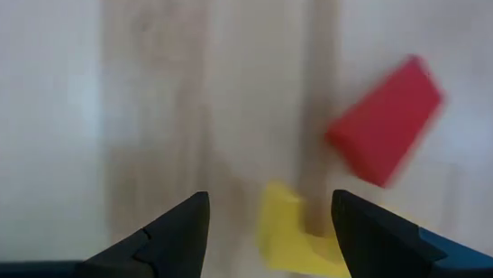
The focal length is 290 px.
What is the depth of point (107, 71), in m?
0.126
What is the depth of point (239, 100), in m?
0.134
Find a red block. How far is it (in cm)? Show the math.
Location: (373, 135)
Opposite edges: (369, 93), (412, 145)
Span in pixels = √((412 − 369)² + (145 − 93)²) = 67 px
Actual span ≈ 3.0 cm
Depth = focal length × actual span ÷ span in pixels = 290 × 3.0 ÷ 67 = 13.0 cm
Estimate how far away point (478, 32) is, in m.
0.143
